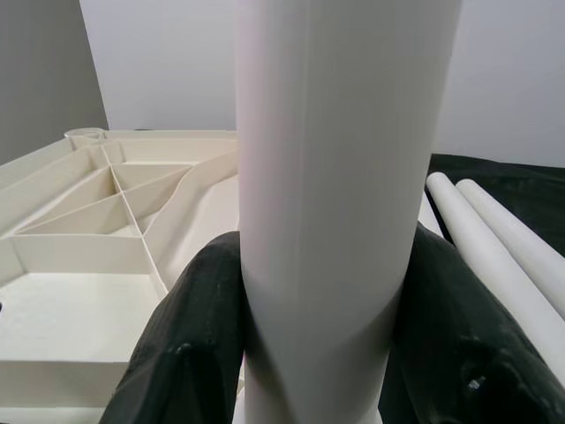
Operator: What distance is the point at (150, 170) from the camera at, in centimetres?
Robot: 41.3 centimetres
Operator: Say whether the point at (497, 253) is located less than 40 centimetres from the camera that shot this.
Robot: Yes
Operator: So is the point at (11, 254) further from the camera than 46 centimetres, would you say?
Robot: No
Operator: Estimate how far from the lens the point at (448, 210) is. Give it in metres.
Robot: 0.342 metres
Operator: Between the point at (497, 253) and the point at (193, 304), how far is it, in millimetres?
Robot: 275 millimetres
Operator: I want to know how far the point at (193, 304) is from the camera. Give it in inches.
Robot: 2.3 inches
